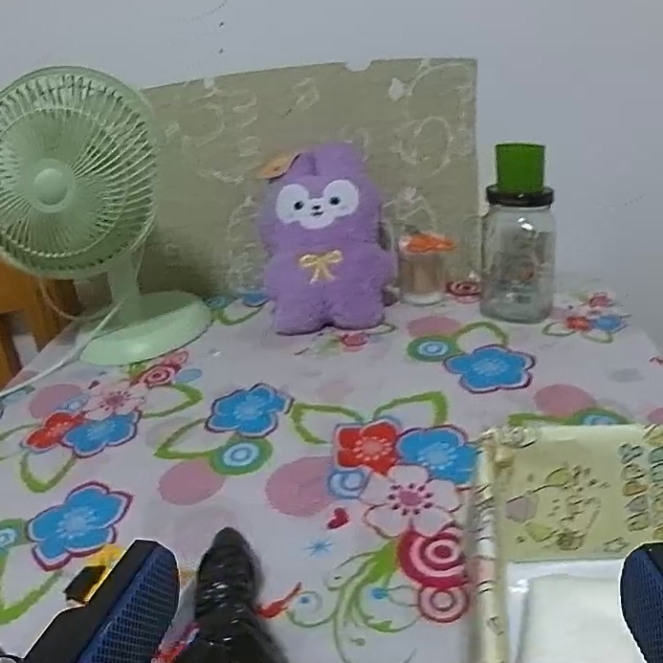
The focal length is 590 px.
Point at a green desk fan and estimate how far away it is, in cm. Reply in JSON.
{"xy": [65, 143], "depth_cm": 44.3}
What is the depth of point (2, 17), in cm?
54.1
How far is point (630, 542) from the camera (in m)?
0.300
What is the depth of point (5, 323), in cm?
74.7
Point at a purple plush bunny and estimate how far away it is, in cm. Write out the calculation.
Position in the image: (331, 268)
Opposite edges: (264, 245), (378, 232)
Size in pixels = sqrt((378 - 264)**2 + (245 - 232)**2) = 115 px
Physical size ~ 12.6 cm
Distance from the camera = focal length * physical size / size in pixels = 590 * 12.6 / 115 = 64.6 cm
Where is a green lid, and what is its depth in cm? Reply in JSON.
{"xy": [522, 161], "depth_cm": 55.0}
